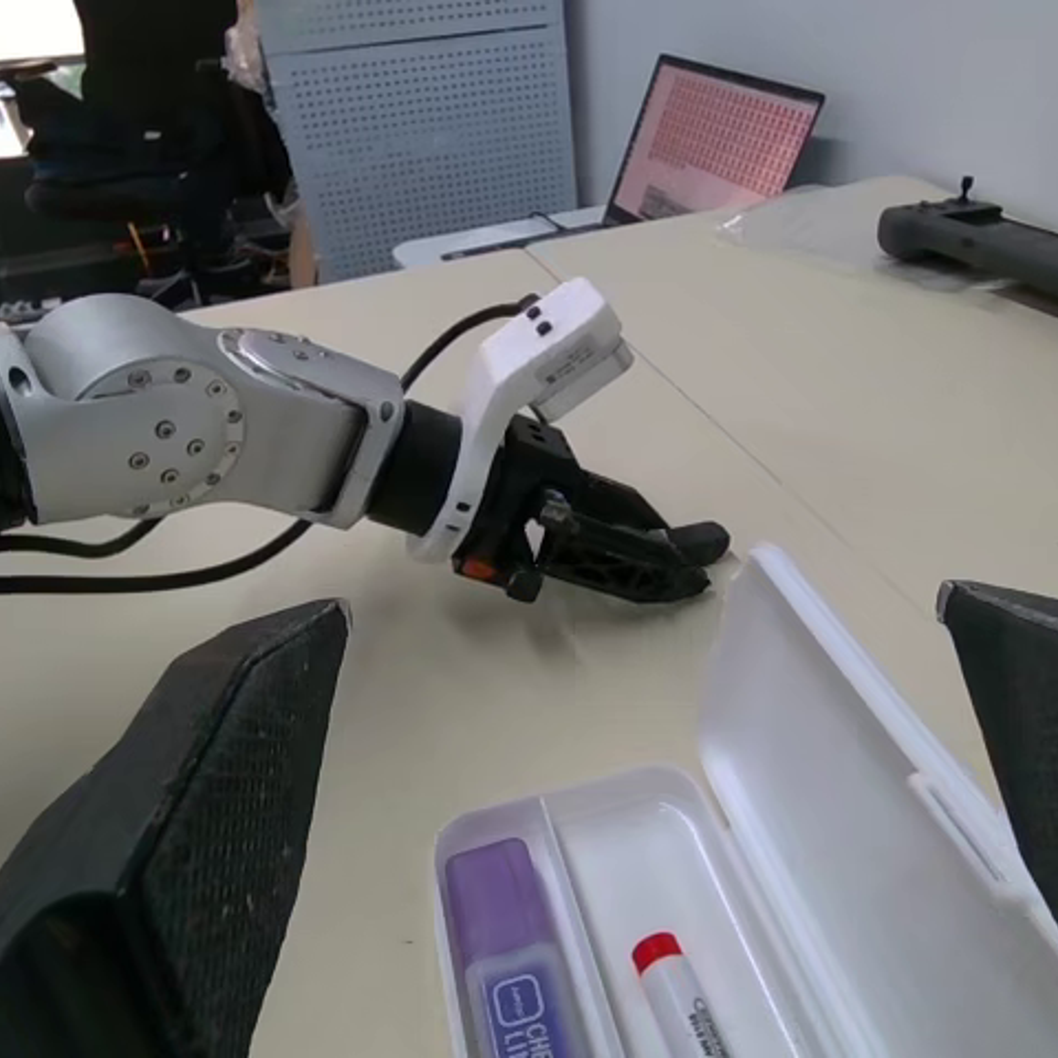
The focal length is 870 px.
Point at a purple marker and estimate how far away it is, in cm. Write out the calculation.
Pixel: (510, 953)
Edges: (464, 970), (556, 946)
Size in pixels = sqrt((556 - 464)^2 + (970 - 946)^2) = 95 px
Real size ≈ 2.6 cm
Depth = focal length * real size / size in pixels = 870 * 2.6 / 95 = 23.8 cm
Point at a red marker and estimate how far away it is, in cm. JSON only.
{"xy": [671, 981], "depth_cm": 23.6}
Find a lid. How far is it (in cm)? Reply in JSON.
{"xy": [920, 931], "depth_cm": 18.6}
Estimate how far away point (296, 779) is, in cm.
8.5
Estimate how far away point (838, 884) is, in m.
0.216
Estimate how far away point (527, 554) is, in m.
0.329
